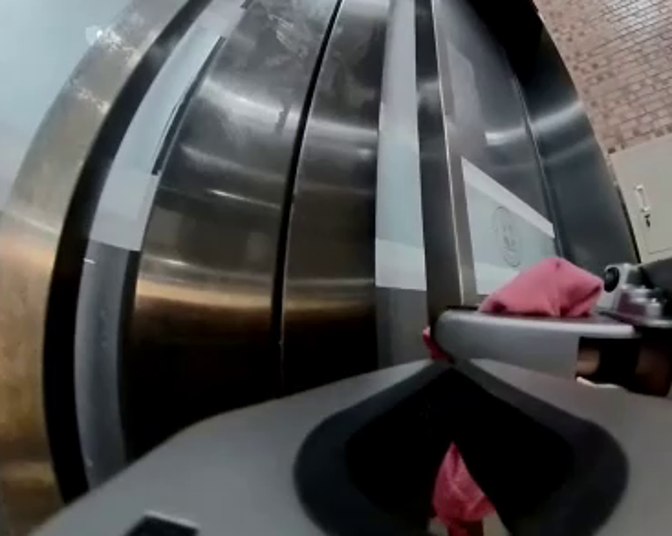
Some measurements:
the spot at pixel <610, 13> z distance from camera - 0.74 m
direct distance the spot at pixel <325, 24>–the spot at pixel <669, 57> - 1.98 m
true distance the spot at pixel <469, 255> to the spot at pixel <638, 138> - 1.60 m
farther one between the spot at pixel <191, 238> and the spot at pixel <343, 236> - The spot at pixel <343, 236>
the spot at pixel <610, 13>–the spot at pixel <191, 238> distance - 2.53 m
